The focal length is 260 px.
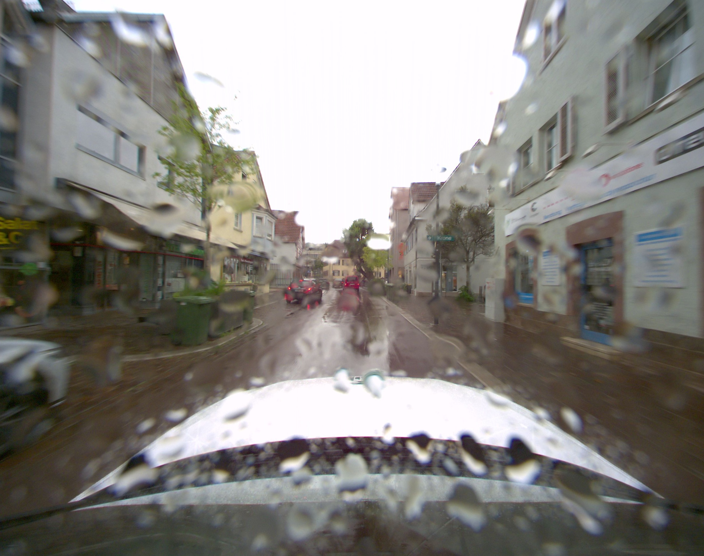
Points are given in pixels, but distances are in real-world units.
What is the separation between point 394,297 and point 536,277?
10.8 m

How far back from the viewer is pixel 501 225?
9277mm

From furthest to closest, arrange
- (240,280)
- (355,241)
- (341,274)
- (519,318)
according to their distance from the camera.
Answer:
(341,274)
(355,241)
(240,280)
(519,318)

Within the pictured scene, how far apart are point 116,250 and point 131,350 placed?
669cm

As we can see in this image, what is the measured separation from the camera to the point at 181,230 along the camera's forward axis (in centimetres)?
862

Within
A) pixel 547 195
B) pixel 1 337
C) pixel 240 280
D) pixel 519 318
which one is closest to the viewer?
pixel 1 337

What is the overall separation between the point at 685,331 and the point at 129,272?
48.9 feet

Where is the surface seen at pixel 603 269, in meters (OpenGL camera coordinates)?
(4.90, 0.14, -5.24)

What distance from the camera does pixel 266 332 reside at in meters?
7.43

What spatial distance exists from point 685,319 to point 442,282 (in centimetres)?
1459

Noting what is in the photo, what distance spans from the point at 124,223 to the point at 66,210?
1679 mm

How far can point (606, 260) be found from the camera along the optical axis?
518cm

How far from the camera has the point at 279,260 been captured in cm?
3332

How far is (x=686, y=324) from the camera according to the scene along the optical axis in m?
3.68

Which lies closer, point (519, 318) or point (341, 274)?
point (519, 318)

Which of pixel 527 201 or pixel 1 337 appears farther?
pixel 527 201

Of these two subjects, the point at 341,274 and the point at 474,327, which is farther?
the point at 341,274

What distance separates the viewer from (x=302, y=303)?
15639 mm

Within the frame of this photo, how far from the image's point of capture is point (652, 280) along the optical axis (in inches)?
164

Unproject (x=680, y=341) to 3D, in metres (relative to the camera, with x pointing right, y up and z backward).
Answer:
(4.62, -0.92, -3.76)

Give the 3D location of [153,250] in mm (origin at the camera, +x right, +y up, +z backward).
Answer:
(-8274, 1030, -10688)

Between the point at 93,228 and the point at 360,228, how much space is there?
1240 inches

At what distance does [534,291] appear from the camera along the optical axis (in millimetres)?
7292
